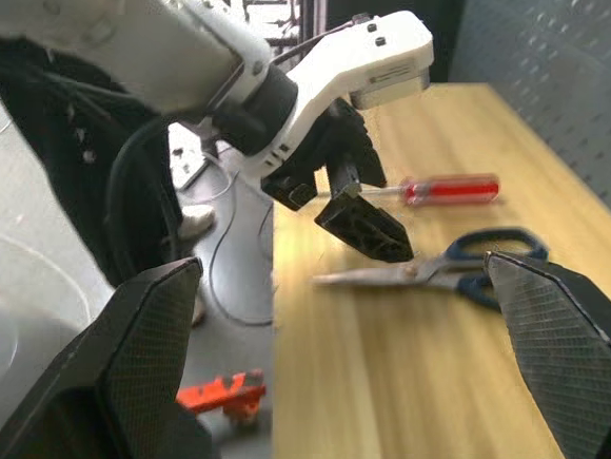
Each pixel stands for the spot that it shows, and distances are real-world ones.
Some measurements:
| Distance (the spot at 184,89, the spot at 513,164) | 32.7 cm |
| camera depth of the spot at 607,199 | 34.1 cm |
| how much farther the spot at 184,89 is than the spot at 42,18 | 3.9 cm |
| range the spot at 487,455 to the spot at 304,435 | 9.0 cm |
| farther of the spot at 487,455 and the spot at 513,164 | the spot at 513,164 |
